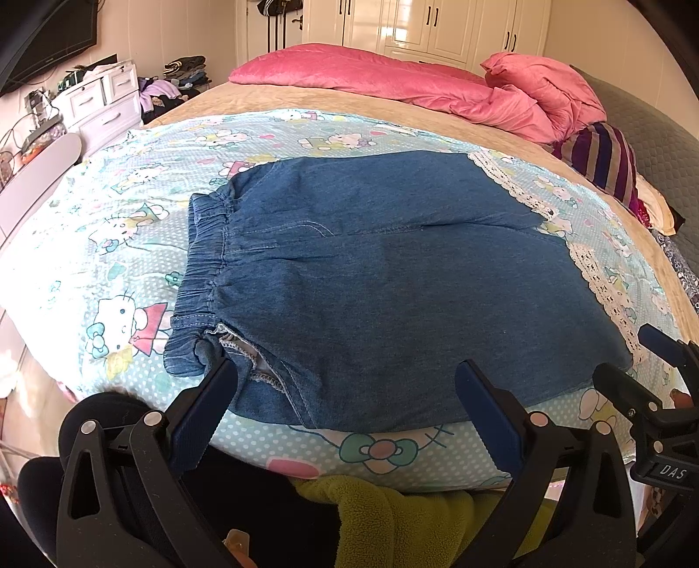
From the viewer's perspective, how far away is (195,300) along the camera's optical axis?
17.6 cm

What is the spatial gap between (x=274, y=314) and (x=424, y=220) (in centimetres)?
18.3

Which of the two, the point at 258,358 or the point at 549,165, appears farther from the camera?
the point at 549,165

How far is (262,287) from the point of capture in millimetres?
188

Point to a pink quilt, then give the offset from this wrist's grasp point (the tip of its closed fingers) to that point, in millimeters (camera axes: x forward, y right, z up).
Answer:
(393, 83), offset (593, 161, 744)

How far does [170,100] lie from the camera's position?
1.123 meters

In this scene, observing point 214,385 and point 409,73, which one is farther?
point 409,73

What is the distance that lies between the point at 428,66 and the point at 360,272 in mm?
1498

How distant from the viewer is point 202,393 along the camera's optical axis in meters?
0.079

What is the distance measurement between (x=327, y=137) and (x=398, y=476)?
513mm

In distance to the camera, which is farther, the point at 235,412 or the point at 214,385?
the point at 235,412

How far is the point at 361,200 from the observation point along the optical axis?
285 mm

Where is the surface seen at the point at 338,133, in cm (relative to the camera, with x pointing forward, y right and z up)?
(46.1, -1.7, 30.0)

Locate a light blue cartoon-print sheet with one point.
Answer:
(109, 244)

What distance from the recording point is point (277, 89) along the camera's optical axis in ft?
2.598

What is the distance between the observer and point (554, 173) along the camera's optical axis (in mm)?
527

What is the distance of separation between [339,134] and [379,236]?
32.8 centimetres

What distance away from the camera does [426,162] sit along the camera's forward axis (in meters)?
0.375

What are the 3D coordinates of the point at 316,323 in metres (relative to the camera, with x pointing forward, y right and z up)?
(0.181, -0.021, -0.024)
